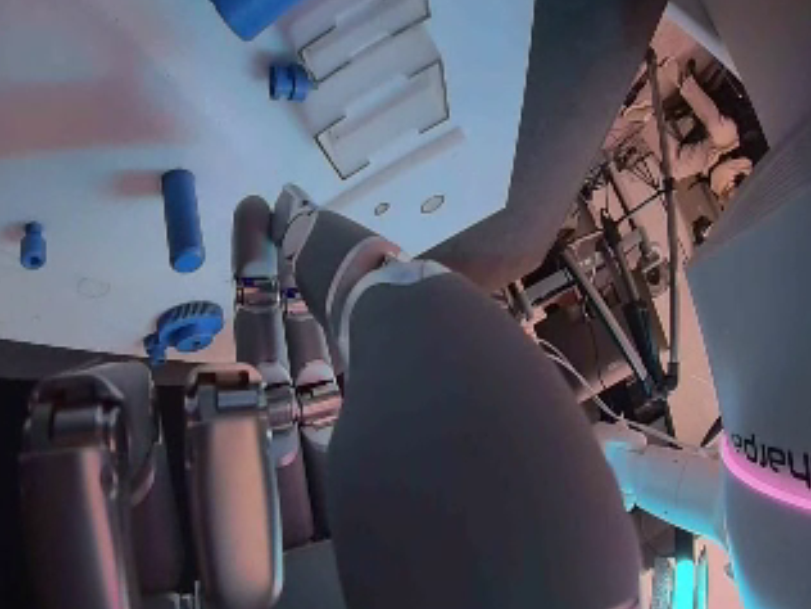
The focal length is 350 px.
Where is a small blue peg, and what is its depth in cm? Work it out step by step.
Pixel: (183, 222)
Edge pixels: (175, 169), (189, 274)
Apparent size = √((189 − 175)² + (274 − 169)²) = 106 px
Physical size ≈ 4.1 cm
Distance = focal length × physical size ÷ apparent size = 350 × 4.1 ÷ 106 = 13.5 cm
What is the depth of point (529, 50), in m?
0.169
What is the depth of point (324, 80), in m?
0.131
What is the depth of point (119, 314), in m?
0.228
